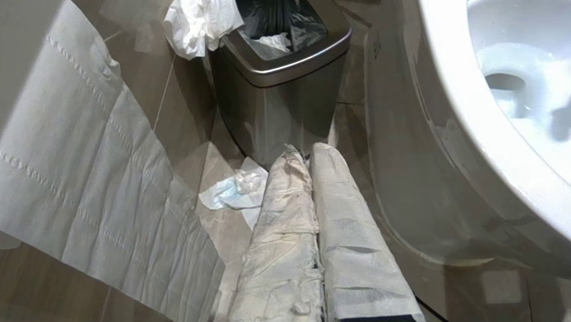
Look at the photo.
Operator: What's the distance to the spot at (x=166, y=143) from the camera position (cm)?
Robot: 60.7 cm
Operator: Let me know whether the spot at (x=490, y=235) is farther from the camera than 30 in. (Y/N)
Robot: N
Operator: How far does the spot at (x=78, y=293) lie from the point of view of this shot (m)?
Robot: 0.372 m
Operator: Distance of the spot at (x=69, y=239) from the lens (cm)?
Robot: 18.3 cm
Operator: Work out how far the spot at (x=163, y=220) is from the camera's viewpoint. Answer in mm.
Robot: 319 mm
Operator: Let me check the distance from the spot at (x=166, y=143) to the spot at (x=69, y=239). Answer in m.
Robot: 0.435 m
